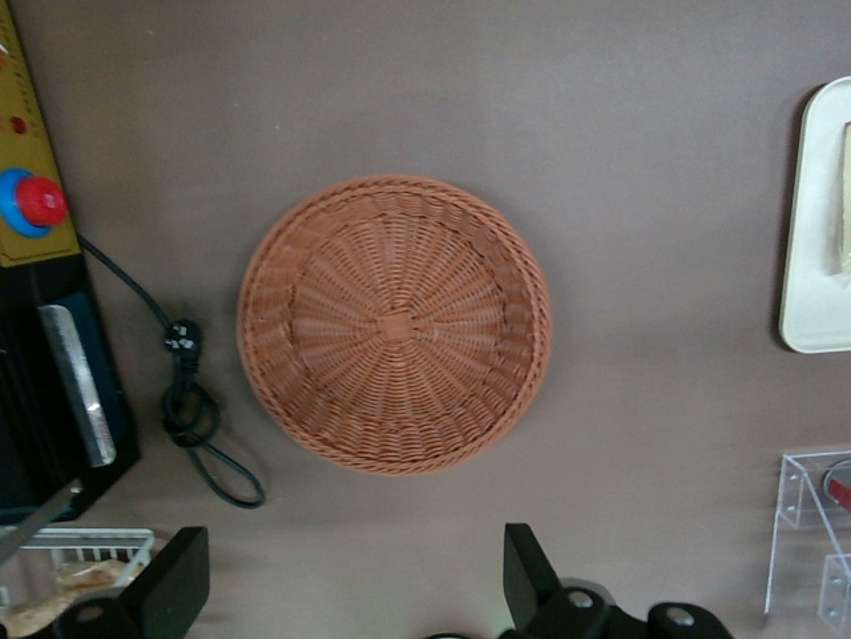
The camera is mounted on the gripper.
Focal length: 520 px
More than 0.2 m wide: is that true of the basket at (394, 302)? yes
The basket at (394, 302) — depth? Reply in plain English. Roughly 0.505 m from the viewpoint.
